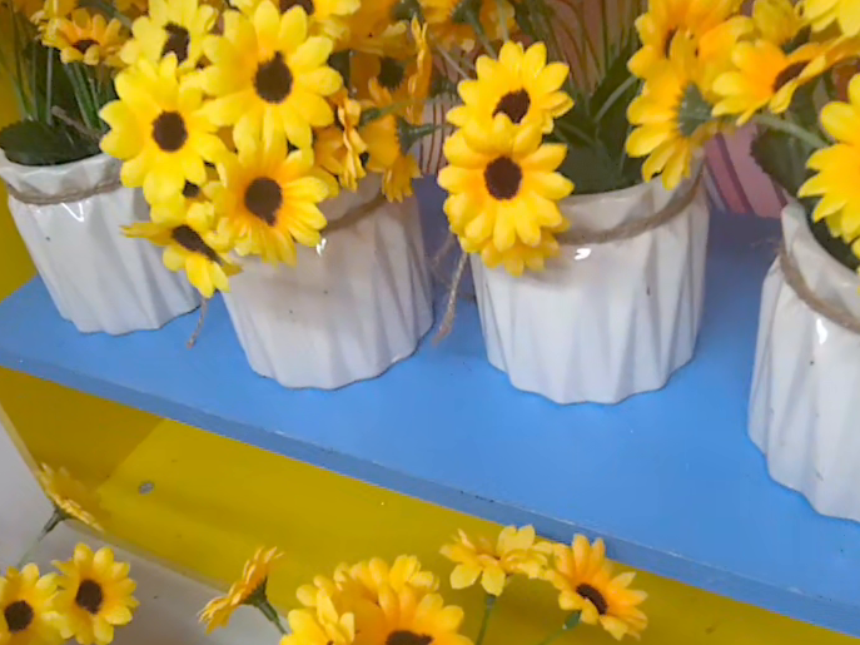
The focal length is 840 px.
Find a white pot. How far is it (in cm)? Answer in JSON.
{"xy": [587, 326], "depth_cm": 30.8}
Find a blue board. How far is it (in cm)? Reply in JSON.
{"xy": [645, 472], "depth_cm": 30.9}
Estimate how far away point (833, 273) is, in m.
0.238
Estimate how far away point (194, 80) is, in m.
0.250
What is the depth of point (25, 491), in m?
0.556
